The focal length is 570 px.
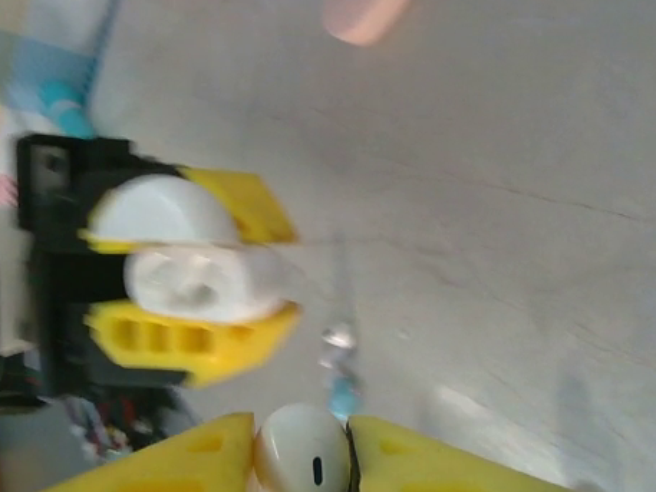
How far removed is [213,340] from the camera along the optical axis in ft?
0.550

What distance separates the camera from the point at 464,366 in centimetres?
27.7

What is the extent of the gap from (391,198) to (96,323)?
18.6cm

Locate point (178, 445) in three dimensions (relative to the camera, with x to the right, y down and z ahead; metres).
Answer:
(-0.021, 0.028, 0.078)

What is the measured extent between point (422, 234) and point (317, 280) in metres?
0.081

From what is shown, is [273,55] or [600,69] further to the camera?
[273,55]

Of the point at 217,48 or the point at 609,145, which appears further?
the point at 217,48

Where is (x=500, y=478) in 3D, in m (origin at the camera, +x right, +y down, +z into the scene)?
(0.021, 0.029, 0.071)

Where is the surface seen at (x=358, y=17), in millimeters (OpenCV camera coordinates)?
(17, -128, 314)

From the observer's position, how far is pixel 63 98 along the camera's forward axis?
2.090 ft

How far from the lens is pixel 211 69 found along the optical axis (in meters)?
0.460

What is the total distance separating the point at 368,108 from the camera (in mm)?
335

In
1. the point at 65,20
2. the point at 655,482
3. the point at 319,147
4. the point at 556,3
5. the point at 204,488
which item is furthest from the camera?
the point at 65,20

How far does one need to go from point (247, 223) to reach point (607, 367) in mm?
162

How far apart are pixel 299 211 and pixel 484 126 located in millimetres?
136

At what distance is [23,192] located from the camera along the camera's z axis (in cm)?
19.2

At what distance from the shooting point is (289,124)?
38.5 centimetres

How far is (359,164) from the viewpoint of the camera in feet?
1.103

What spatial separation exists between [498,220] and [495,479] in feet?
0.700

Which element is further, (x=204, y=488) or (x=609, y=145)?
(x=609, y=145)

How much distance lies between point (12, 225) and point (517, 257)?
0.693ft

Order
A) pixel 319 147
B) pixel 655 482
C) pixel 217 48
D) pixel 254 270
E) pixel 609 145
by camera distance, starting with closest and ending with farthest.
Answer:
pixel 254 270 < pixel 655 482 < pixel 609 145 < pixel 319 147 < pixel 217 48

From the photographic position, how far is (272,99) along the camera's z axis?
400 millimetres
